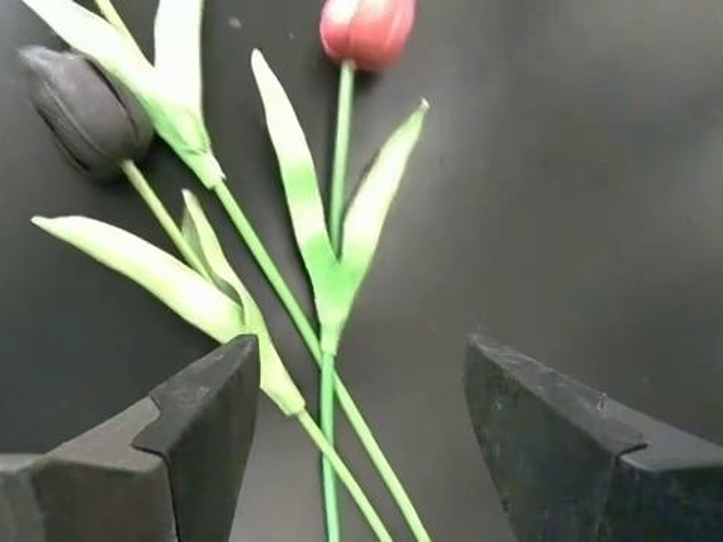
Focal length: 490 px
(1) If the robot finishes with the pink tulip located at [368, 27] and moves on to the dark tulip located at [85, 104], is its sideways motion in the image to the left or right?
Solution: left
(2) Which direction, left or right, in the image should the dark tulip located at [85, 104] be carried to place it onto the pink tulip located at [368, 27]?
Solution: right
